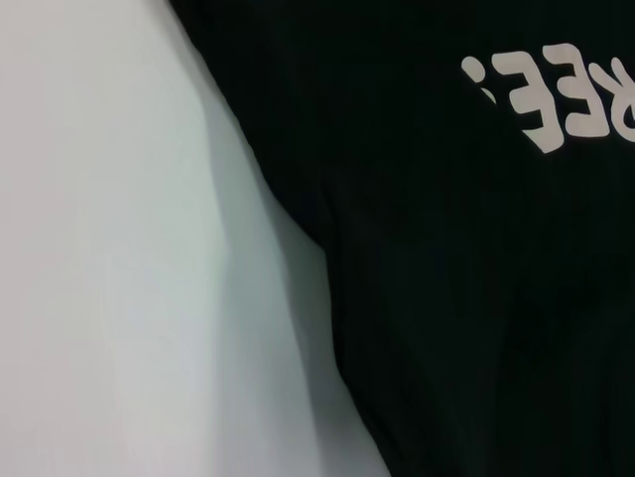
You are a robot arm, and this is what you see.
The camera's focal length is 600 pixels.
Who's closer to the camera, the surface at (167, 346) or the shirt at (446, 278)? the surface at (167, 346)
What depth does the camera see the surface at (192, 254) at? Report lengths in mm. 207 millimeters
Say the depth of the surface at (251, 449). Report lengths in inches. 7.9 inches
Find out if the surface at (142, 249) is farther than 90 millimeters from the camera yes
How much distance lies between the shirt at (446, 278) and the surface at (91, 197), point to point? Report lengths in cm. 13.2 centimeters
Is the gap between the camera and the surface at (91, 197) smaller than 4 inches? no
